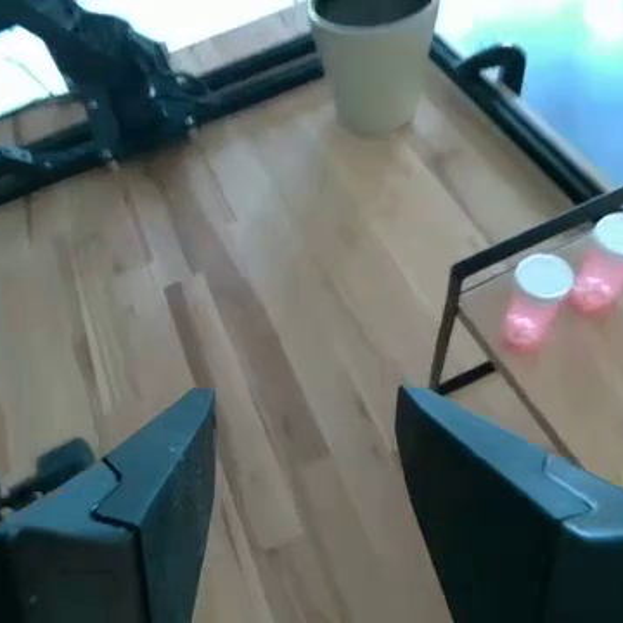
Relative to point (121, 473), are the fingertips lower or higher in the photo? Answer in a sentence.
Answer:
In the photo, the fingertips appear higher than point (121, 473).
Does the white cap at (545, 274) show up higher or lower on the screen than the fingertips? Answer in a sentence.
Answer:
The white cap at (545, 274) is higher in the picture.
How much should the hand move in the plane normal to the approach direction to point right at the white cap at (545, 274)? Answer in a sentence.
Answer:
It's 12.9 cm right and 2.4 cm down in the gripper's frame.
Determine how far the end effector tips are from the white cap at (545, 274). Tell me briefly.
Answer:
The gap is 21.4 cm.
